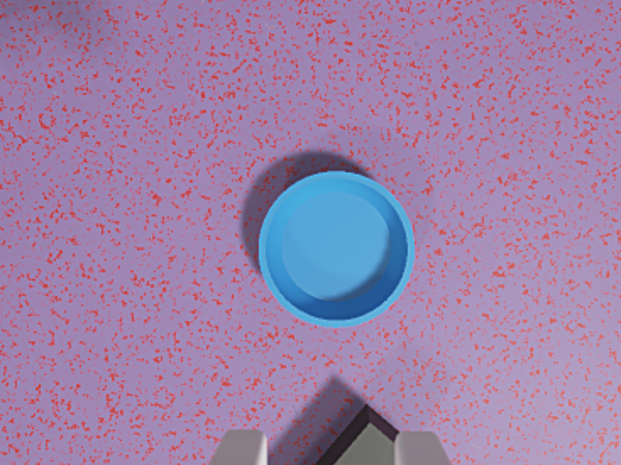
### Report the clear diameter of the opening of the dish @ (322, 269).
0.047m.

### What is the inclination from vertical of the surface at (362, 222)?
90°.

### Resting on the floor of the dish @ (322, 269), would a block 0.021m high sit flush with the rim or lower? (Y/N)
N.

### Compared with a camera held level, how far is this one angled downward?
86°.

